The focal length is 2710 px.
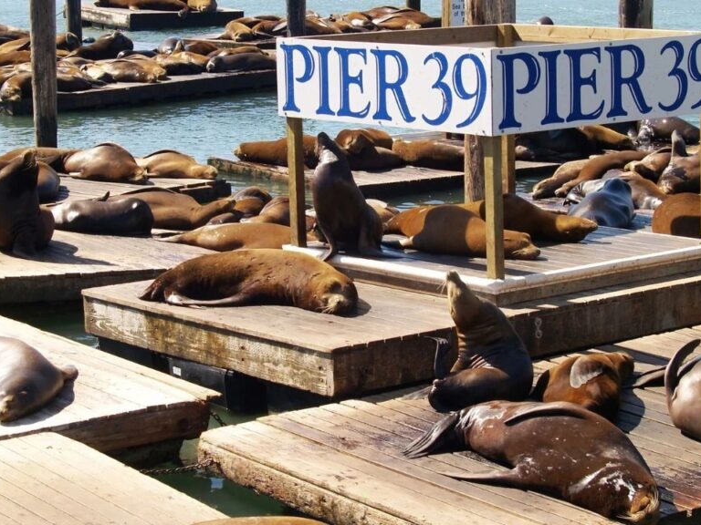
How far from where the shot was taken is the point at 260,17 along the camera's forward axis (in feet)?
186

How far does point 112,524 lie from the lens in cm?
853

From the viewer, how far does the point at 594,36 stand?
14.7 metres

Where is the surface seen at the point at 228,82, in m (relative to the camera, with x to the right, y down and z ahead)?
(-1.87, -2.77, 41.74)

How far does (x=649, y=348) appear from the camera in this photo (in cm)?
1223

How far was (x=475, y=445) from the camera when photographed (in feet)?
31.5

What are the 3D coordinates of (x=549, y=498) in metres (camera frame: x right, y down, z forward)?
(0.64, 0.77, 8.82)

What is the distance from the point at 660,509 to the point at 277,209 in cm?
957

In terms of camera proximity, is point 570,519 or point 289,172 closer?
point 570,519

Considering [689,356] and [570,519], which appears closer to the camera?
[570,519]

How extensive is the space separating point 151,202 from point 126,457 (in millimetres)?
8443

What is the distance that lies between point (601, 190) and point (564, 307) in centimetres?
503

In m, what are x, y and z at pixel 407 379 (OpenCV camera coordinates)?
(0.24, 0.50, 11.57)

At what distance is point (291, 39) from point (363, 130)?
10871 millimetres

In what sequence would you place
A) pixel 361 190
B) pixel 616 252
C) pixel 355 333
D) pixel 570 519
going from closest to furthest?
pixel 570 519, pixel 355 333, pixel 616 252, pixel 361 190

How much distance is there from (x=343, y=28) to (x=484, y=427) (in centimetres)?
4366

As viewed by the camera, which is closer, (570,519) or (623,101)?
(570,519)

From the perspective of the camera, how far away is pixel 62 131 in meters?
33.5

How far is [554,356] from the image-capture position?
12264 millimetres

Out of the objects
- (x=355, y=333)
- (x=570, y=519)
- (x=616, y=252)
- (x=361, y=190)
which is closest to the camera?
(x=570, y=519)

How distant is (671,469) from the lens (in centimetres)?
930

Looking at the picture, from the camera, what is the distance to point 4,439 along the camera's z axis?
10.2 metres

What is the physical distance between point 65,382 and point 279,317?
4.34 feet
